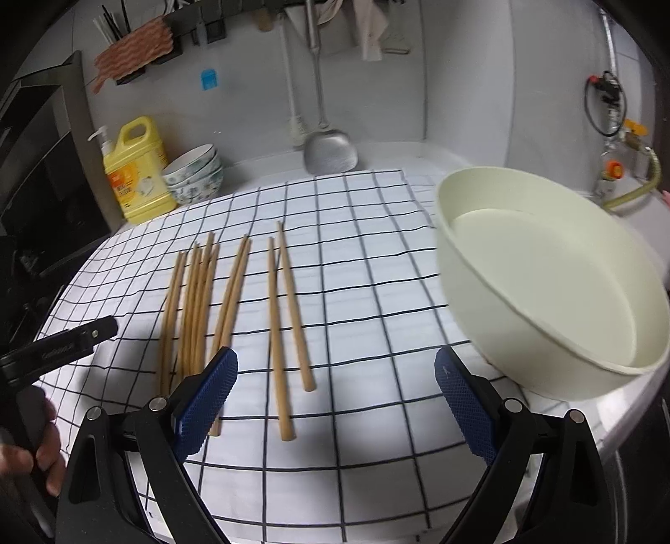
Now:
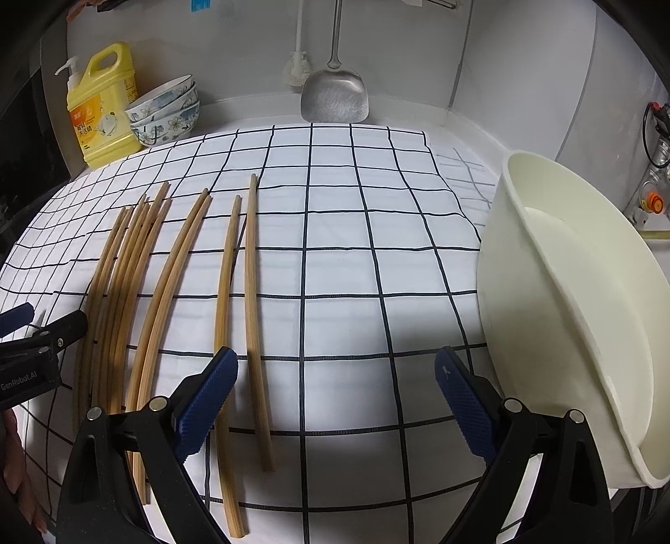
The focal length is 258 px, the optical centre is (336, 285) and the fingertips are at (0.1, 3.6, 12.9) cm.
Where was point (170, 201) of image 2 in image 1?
[218, 245]
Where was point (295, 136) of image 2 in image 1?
[304, 188]
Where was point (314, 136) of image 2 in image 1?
[318, 187]
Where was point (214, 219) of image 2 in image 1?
[256, 254]
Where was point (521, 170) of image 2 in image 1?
[461, 185]
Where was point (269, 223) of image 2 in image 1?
[296, 252]
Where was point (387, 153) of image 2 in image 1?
[374, 192]
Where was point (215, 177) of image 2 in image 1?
[249, 226]
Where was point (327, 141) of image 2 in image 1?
[328, 189]
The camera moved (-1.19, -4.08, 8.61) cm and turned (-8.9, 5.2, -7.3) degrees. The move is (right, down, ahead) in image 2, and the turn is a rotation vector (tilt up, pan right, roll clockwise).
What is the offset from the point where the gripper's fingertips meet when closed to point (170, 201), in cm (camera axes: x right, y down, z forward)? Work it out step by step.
Same point in image 1: (218, 245)
Lens distortion: too large to triangulate
Depth by eye ~ 20.4 cm
Right of the camera ~ -16.3 cm
Down from the camera ~ -8.2 cm
From the fingertips = (right, down, depth) - fingertips = (-16.3, -8.2, 20.4) - (0.1, 3.6, 12.9) = (-16.4, -11.8, 7.5) cm
Between the fingers? no
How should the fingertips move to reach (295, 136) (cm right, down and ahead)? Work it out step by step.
Same point in image 1: (304, 188)
Lens distortion: too large to triangulate
Depth by eye ~ 26.5 cm
Right of the camera ~ -4.9 cm
Down from the camera ~ -17.7 cm
From the fingertips = (right, down, depth) - fingertips = (-4.9, -17.7, 26.5) - (0.1, 3.6, 12.9) = (-5.0, -21.3, 13.6) cm
Between the fingers? no
